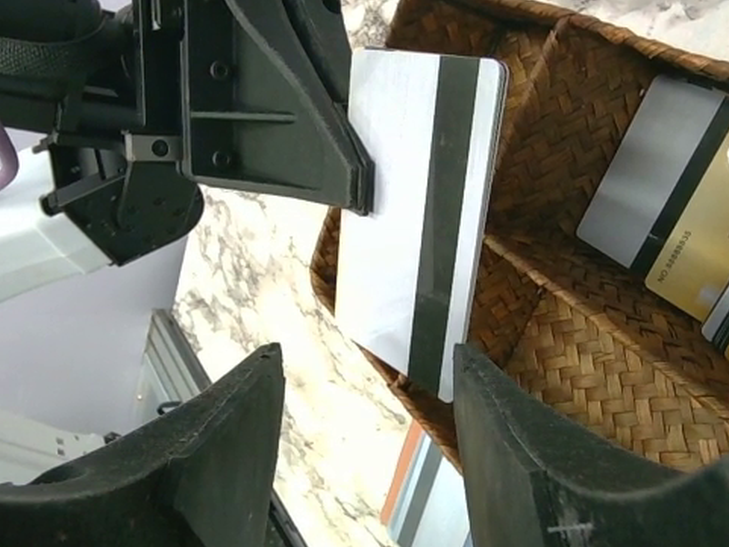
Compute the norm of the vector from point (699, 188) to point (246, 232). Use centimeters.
47.3 centimeters

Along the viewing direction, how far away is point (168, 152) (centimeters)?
21.7 centimeters

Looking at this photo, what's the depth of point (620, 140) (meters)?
0.287 meters

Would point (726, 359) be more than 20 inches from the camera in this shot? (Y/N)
N

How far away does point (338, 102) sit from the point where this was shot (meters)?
0.178 meters

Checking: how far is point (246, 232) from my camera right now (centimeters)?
63.3 centimeters

